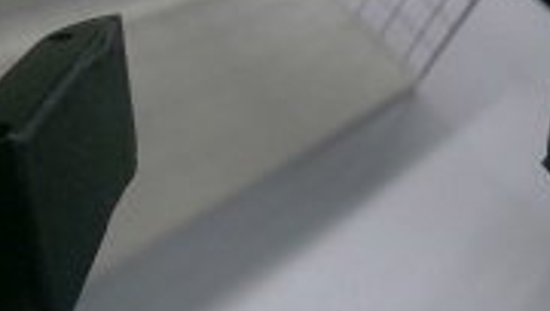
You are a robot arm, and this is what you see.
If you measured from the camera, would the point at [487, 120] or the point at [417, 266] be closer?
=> The point at [417, 266]
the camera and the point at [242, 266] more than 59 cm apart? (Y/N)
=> N
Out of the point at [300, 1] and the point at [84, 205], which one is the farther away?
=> The point at [300, 1]
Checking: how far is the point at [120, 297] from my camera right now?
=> 32.1 cm
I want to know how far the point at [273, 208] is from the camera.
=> 37.7 cm
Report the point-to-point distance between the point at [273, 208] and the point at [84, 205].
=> 29.1 cm
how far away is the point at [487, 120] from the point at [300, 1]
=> 16.2 cm
